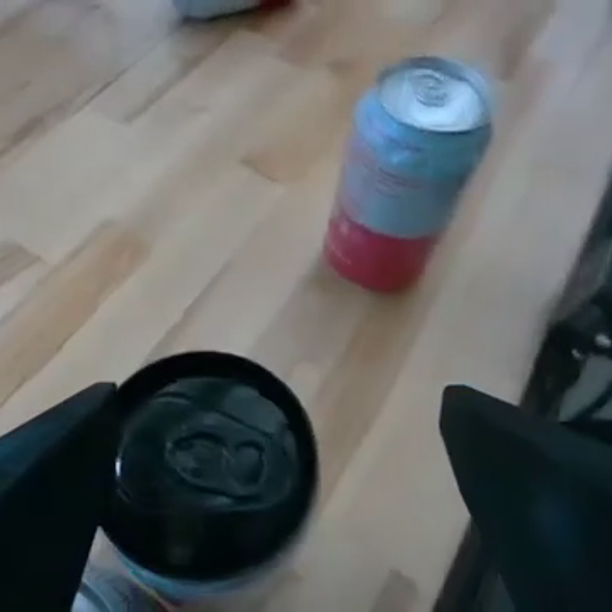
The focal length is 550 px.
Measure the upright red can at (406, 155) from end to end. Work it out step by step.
True span ≈ 12.6 cm
Endpoints: (345, 278), (453, 62)
Span in pixels = sqrt((453 - 345)^2 + (278 - 62)^2) = 241 px
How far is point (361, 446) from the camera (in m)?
0.294
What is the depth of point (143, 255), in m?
0.357
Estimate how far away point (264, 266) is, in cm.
35.3
